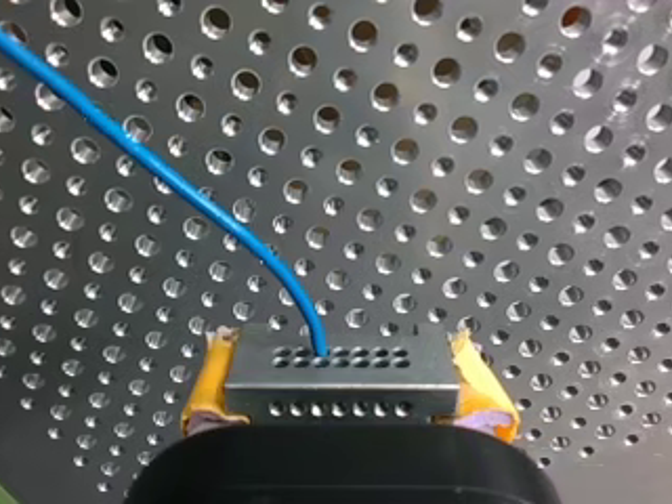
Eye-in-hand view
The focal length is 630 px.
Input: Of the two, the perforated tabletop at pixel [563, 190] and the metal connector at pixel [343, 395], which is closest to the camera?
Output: The metal connector.
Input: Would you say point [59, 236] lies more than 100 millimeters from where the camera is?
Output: Yes.
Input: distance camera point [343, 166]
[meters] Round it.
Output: Roughly 0.22 meters.
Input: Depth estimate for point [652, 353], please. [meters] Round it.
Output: Roughly 0.26 meters.
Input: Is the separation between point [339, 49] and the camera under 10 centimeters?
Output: No.
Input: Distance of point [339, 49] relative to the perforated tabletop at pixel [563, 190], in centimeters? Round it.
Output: Roughly 9 centimeters.
